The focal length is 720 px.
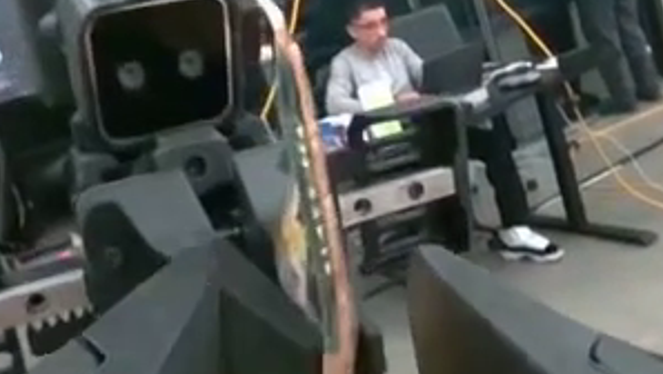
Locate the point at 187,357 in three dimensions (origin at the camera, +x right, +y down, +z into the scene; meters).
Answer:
(-0.016, 0.019, 0.081)

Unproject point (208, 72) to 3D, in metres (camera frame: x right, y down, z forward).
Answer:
(-0.039, -0.036, 0.221)

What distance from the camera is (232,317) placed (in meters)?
0.160

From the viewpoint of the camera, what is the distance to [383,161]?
0.800 feet

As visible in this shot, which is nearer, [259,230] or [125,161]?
[259,230]

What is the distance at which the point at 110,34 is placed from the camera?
0.202 metres

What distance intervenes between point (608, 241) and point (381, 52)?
1232mm

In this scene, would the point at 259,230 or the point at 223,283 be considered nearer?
the point at 223,283

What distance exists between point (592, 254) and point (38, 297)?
10.186ft

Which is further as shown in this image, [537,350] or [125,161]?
[125,161]

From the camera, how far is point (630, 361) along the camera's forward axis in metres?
0.072

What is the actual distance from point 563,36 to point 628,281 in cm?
202.5

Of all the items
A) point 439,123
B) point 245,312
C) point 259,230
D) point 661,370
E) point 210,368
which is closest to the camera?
point 661,370

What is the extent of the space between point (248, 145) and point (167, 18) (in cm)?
4.9

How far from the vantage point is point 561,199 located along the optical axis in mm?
3712

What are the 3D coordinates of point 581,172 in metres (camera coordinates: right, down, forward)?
(1.308, -0.083, 3.972)

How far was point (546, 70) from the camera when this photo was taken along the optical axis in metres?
2.863

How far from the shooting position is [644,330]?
7.992 ft

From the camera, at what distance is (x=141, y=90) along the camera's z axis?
213 mm

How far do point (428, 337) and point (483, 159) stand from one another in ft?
10.827

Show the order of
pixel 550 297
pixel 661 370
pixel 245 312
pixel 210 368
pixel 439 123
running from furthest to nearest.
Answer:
pixel 550 297, pixel 439 123, pixel 245 312, pixel 210 368, pixel 661 370

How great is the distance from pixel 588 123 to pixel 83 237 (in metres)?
4.629

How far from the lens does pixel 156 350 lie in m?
0.071
